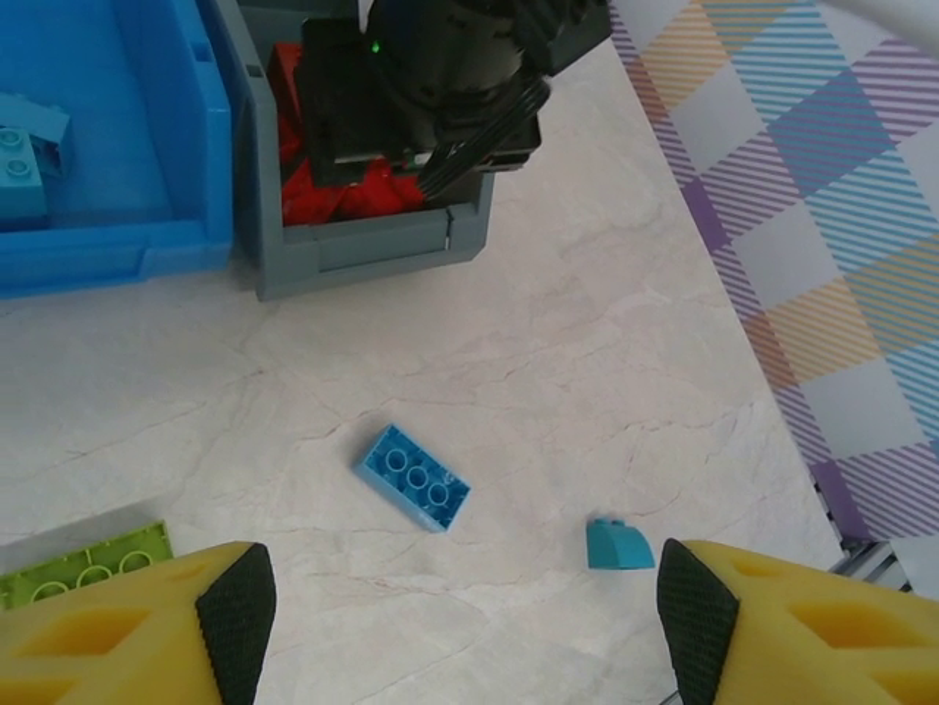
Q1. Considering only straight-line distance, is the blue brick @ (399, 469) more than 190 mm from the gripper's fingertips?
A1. yes

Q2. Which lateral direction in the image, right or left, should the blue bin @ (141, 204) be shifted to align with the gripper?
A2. right

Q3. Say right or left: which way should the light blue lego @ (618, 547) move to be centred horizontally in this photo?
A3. left

